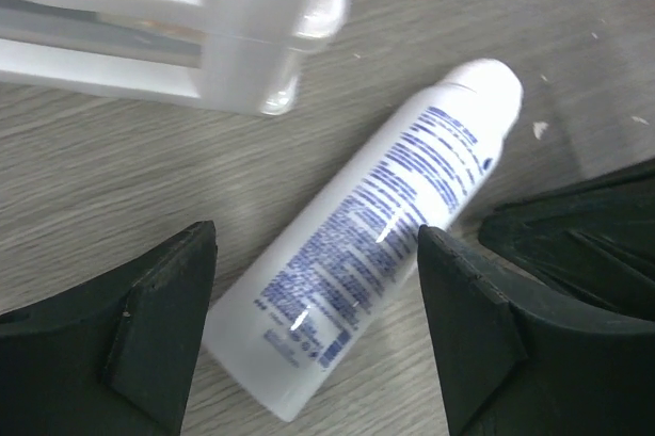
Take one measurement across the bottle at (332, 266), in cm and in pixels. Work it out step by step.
True size ≈ 14.7 cm
Endpoints: (238, 381), (501, 63)
Size in the image = √((501 − 238)² + (381 − 63)²) = 413 px
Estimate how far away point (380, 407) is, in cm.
18.0
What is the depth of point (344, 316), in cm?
14.1
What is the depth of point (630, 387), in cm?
5.0
